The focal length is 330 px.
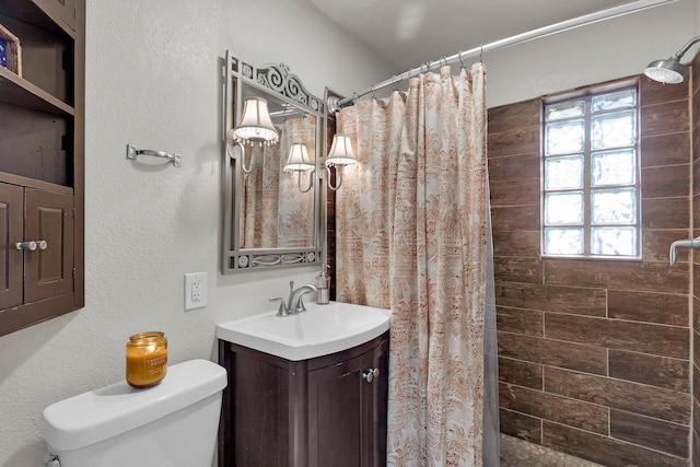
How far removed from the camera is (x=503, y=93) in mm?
2158

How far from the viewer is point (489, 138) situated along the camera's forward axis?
2.18 metres

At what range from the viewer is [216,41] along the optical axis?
4.40 ft

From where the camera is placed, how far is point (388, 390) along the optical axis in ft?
5.05

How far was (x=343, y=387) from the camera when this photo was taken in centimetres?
124

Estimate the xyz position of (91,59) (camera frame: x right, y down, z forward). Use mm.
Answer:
(-770, -518, 984)

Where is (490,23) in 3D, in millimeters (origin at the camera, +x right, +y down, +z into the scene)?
(843, -1259, 1981)

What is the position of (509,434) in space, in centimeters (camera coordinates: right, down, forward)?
(101, 128, 211)

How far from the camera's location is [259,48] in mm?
1528

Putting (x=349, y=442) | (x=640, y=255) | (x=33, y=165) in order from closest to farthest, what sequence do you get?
(x=33, y=165)
(x=349, y=442)
(x=640, y=255)

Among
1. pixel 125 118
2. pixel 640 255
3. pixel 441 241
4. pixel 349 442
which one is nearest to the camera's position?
pixel 125 118

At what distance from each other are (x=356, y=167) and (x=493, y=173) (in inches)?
38.1

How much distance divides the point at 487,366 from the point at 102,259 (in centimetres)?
166

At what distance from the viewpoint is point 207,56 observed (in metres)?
1.30

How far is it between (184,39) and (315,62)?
0.77 metres

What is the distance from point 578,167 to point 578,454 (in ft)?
5.48

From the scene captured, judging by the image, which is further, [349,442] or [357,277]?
[357,277]

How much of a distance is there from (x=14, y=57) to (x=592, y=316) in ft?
8.32

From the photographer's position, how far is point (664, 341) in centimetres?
169

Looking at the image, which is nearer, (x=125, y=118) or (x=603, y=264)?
(x=125, y=118)

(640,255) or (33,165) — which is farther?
(640,255)

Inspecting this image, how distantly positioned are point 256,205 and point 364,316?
0.76m

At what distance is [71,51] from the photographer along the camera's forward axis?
0.90m
